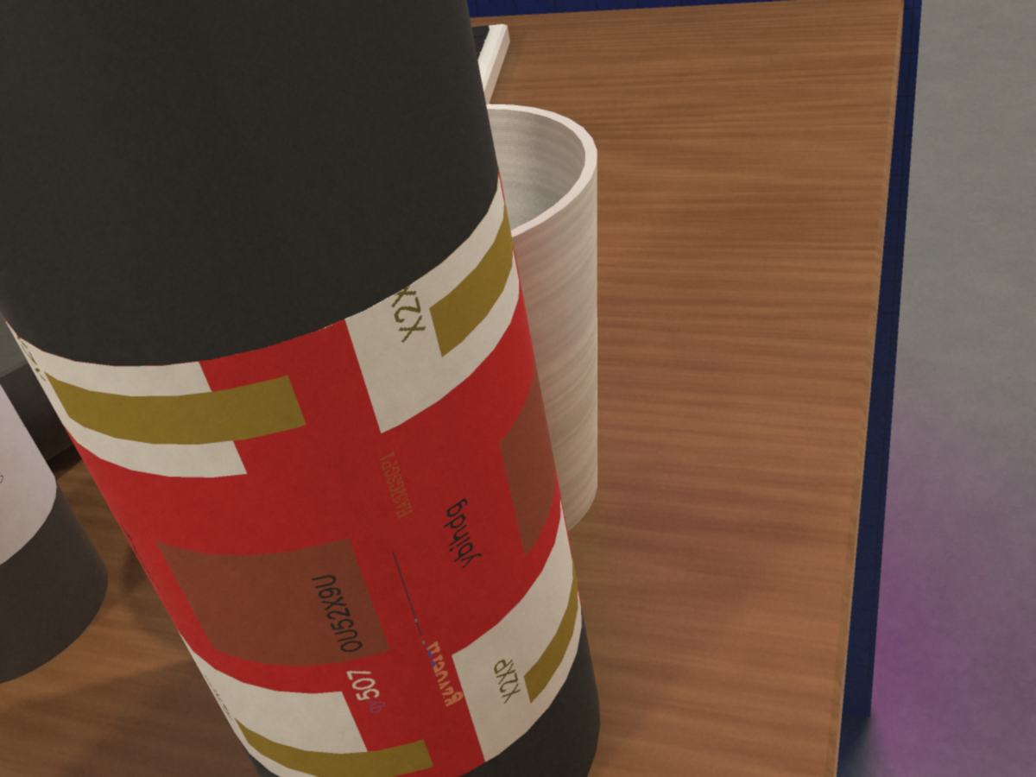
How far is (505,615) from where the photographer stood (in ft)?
0.685

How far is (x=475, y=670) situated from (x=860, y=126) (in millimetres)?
387

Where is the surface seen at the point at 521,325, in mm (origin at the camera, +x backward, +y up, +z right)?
(-195, 11, 1)

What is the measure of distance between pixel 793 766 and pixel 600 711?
50 mm

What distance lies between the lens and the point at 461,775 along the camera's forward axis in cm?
22.4

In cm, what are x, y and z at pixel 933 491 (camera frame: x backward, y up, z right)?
(-128.0, -12.4, 50.0)

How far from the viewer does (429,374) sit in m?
0.169

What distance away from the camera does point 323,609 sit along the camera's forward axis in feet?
0.611

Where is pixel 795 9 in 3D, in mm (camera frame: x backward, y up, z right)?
(-634, 226, 165)

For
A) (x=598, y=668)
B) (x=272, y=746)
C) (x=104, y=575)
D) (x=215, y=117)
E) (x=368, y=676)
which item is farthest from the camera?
(x=104, y=575)

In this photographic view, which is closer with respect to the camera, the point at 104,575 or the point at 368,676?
the point at 368,676

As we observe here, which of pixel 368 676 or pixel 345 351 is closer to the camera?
pixel 345 351

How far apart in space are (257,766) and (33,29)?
6.77 inches

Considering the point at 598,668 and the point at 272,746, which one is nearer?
the point at 272,746

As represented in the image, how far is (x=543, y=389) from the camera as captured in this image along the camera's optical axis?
11.22 inches

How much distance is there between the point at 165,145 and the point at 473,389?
0.217 ft

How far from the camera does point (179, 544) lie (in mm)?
181

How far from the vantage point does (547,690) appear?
23.1 centimetres

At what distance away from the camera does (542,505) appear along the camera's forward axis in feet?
0.697

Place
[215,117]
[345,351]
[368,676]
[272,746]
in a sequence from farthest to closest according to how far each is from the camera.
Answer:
1. [272,746]
2. [368,676]
3. [345,351]
4. [215,117]

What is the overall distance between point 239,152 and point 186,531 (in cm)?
7.1

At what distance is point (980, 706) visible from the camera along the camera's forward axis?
1050 mm

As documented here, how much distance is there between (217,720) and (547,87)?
416 mm
